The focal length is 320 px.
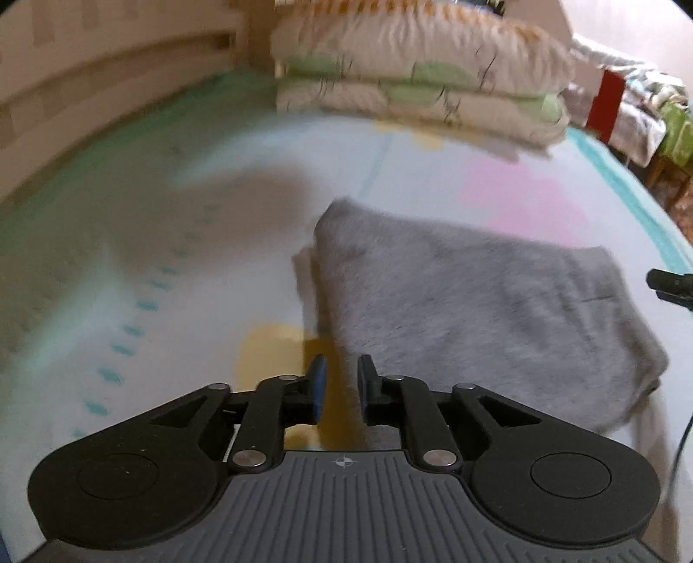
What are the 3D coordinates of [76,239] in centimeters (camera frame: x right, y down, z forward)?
(-31.1, -5.6, 27.8)

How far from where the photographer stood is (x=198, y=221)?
30.7cm

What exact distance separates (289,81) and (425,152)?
389 millimetres

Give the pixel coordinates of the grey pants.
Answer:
(468, 304)

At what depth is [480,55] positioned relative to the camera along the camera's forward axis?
472 millimetres

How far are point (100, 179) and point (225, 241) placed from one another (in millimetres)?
308

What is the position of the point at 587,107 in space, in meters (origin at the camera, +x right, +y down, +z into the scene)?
(0.902, -0.668, 0.814)

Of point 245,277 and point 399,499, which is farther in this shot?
point 245,277

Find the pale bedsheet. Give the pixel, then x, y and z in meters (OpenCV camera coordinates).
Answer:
[174, 224], at (-0.178, -0.065, 0.302)

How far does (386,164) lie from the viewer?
1.379 feet

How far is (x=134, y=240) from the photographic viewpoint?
28.1 cm

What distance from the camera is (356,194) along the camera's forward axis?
355mm

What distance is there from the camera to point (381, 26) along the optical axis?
49.7 cm

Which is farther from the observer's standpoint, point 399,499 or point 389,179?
point 389,179

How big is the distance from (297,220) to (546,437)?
290 millimetres

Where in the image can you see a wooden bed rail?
(87,94)

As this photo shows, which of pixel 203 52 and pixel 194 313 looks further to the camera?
pixel 203 52

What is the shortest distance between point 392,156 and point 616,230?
0.38 m

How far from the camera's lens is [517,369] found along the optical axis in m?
0.17

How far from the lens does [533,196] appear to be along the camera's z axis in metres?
0.40
